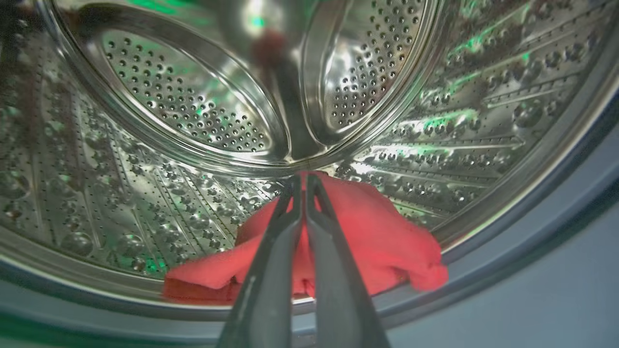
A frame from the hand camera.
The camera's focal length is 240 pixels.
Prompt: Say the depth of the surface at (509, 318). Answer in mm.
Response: About 126 mm.

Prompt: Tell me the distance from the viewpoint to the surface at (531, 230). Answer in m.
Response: The camera is 0.135 m from the surface at (531, 230).

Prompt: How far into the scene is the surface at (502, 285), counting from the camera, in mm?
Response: Looks like 135 mm.

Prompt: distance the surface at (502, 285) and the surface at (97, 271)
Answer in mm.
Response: That's roughly 254 mm.

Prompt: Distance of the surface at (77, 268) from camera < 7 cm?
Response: no

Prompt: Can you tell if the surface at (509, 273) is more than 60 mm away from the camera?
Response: yes

